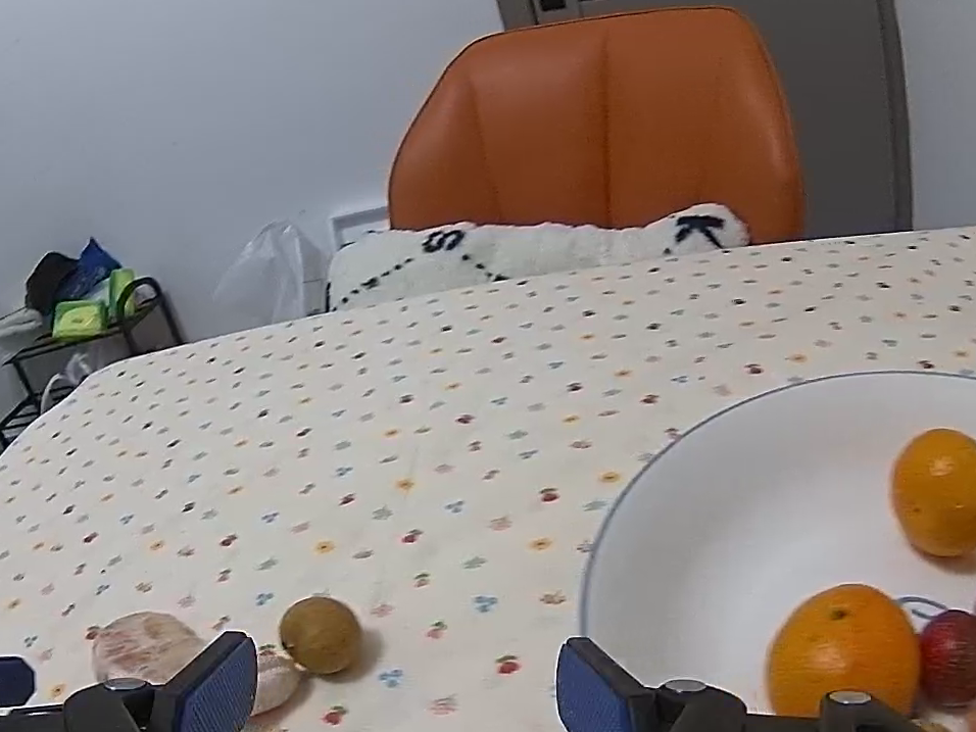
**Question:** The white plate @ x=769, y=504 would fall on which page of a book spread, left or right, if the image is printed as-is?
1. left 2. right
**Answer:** 2

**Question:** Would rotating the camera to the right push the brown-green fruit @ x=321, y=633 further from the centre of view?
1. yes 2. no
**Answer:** 1

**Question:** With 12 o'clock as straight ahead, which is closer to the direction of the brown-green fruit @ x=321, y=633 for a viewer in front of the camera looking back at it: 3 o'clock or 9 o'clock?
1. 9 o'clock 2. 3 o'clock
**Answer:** 2

